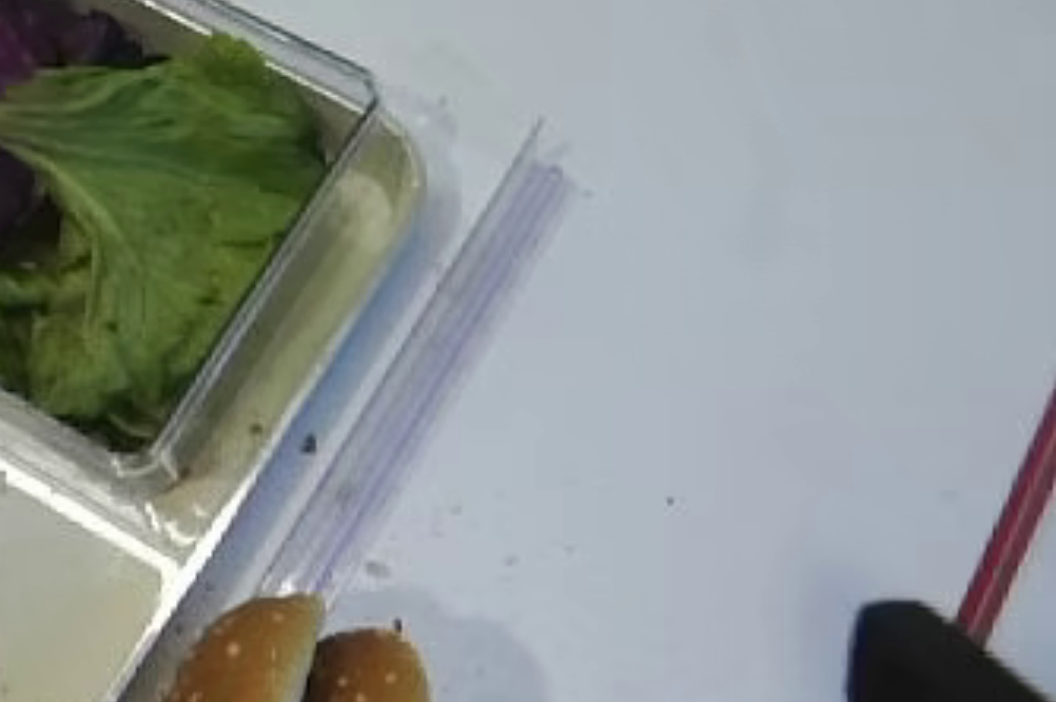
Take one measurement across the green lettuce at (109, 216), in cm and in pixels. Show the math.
Physical span ≈ 12.1 cm
Endpoints: (2, 385), (223, 38)
Apparent span = √((223 − 2)² + (385 − 38)²) = 411 px
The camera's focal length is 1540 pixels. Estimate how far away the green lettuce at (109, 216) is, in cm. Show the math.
Depth = focal length × physical span / apparent span = 1540 × 12.1 / 411 = 45.3 cm
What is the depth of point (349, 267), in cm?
47.6
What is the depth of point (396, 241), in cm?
46.6
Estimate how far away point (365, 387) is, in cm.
46.3
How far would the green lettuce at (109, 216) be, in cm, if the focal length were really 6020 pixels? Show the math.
Depth = focal length × physical span / apparent span = 6020 × 12.1 / 411 = 177.2 cm
